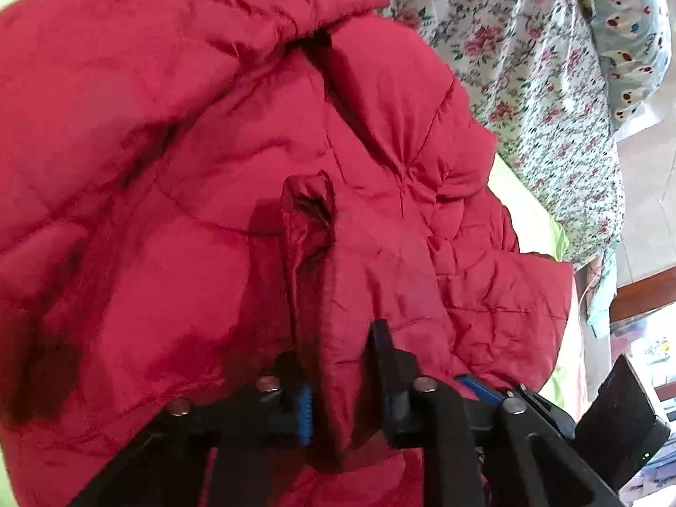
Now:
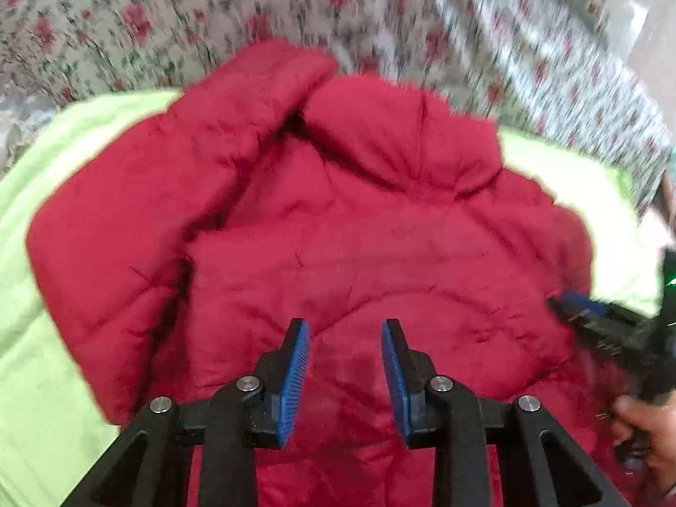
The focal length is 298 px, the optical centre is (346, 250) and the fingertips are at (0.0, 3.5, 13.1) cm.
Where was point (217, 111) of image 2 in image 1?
out of view
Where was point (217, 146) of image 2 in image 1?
[222, 25]
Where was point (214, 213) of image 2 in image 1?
[185, 114]
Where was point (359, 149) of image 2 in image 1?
[370, 105]
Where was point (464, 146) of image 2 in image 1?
[468, 151]
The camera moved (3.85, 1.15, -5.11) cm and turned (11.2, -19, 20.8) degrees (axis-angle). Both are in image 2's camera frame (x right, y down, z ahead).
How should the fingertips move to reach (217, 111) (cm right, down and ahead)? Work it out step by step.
Match in image 1: out of view, so can't triangulate
Estimated depth ≈ 19.7 cm
Right of the camera ≈ -10.0 cm
Down from the camera ≈ -10.8 cm
Offset = (right, down, depth) - fingertips = (-10.0, -10.8, 19.7) - (0.0, 3.5, 13.1) = (-10.0, -14.3, 6.6) cm
Between the fingers? no
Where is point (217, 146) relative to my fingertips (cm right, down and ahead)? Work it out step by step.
Match in image 1: (222, 25)
Lens distortion: too large to triangulate
Estimated depth ≈ 17.3 cm
Right of the camera ≈ -8.4 cm
Down from the camera ≈ -6.8 cm
Offset = (right, down, depth) - fingertips = (-8.4, -6.8, 17.3) - (0.0, 3.5, 13.1) = (-8.4, -10.3, 4.2) cm
Between the fingers? no
